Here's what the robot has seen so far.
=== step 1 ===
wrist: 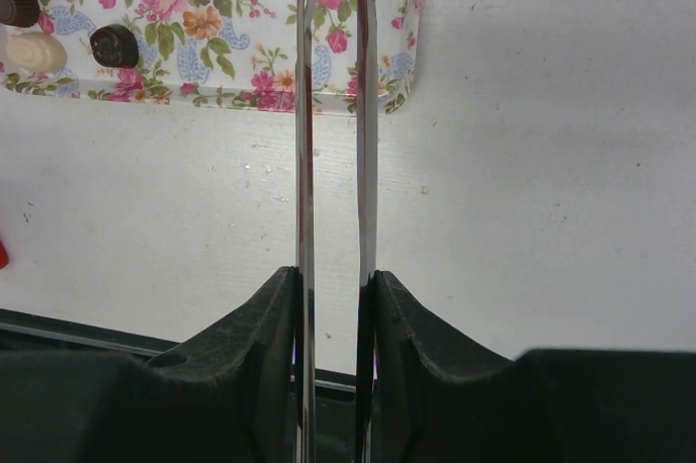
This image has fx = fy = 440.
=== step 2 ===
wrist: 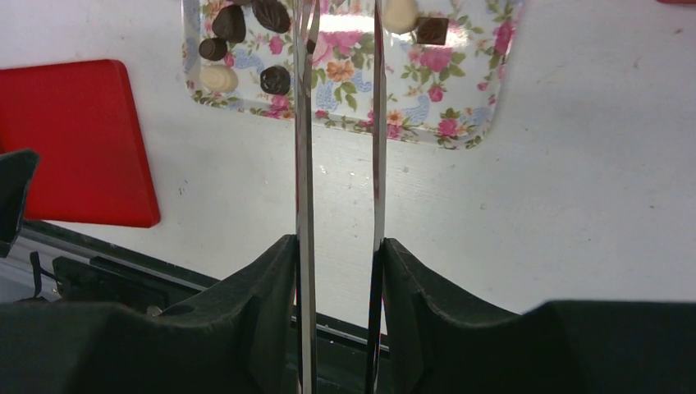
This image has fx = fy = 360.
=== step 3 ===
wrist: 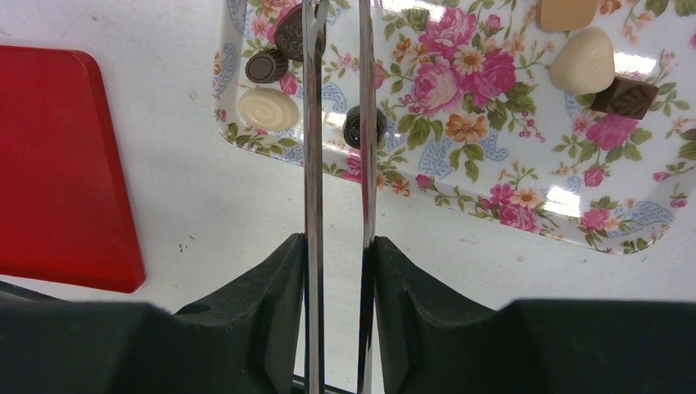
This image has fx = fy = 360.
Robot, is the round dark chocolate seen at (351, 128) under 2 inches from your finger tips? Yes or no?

No.

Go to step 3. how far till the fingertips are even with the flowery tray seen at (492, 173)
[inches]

3.1 inches in the pointing direction.

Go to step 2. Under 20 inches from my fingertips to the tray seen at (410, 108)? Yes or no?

Yes.

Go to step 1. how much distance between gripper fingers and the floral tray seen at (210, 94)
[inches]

7.6 inches in a straight line.

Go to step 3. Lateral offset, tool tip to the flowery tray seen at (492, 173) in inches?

Approximately 3.9 inches right.

